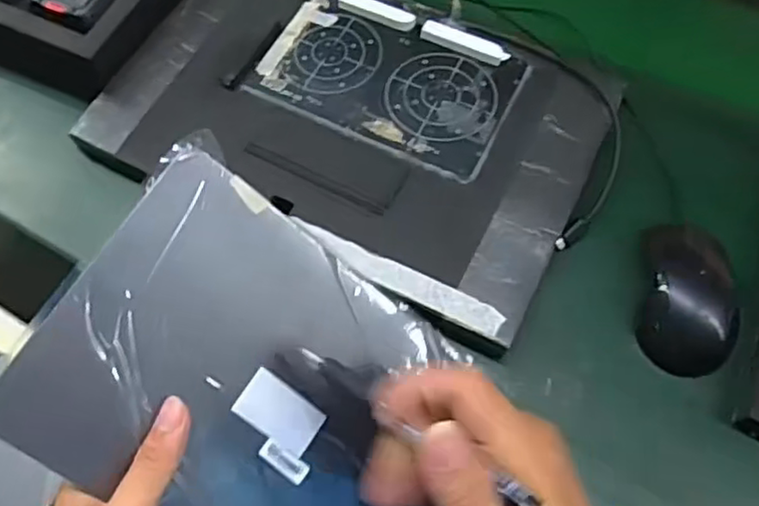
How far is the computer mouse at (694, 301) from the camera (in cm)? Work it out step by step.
Edge pixels: (687, 223), (687, 377)
Actual span ~ 11.1 cm
Span in pixels = 377 - 223 = 154 px
Focal length ~ 670 px
Depth = focal length * actual span / span in pixels = 670 * 11.1 / 154 = 48.3 cm
